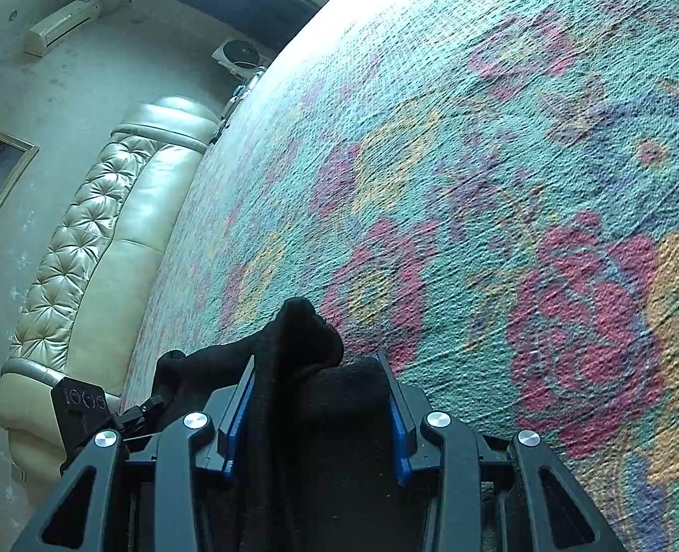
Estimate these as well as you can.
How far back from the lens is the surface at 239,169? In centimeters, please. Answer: 57.2
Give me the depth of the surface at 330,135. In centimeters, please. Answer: 28.0
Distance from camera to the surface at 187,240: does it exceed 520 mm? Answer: yes
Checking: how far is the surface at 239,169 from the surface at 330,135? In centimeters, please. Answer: 35.7
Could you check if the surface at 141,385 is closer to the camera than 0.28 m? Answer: no
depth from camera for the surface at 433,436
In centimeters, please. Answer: 6.9
